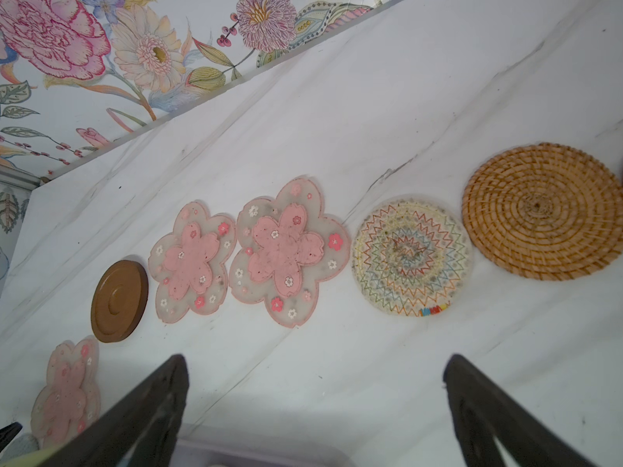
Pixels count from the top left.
The straw round coaster @ (547, 209) appears at a camera distance of 20.6 cm.
Relative to the camera, the spot at pixel (406, 60) sits at a depth of 29.4 cm.
Of the pair the spot at pixel (411, 390) and the spot at pixel (148, 124), the one farther out is the spot at pixel (148, 124).
From the camera's viewpoint, the farther of the spot at pixel (54, 166) and the spot at pixel (525, 104) is the spot at pixel (54, 166).
Comparing the spot at pixel (96, 348) and the spot at pixel (106, 153), the smaller distance from the camera belongs to the spot at pixel (96, 348).
